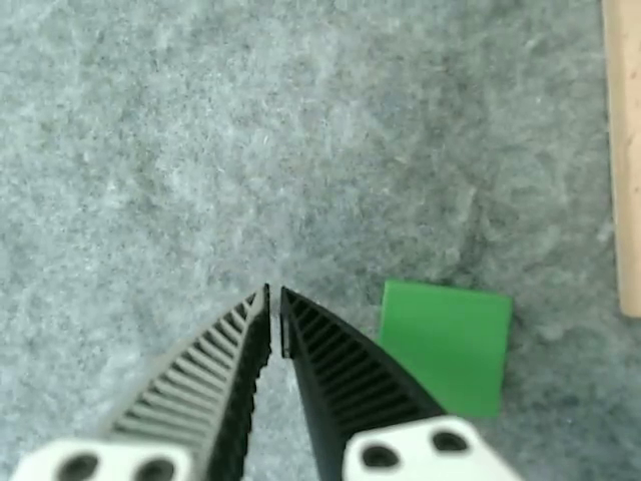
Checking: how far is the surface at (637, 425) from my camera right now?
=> 14.0 centimetres
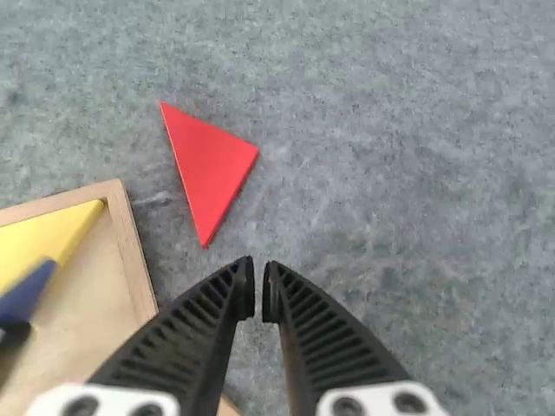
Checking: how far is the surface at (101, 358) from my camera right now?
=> 19.2 centimetres
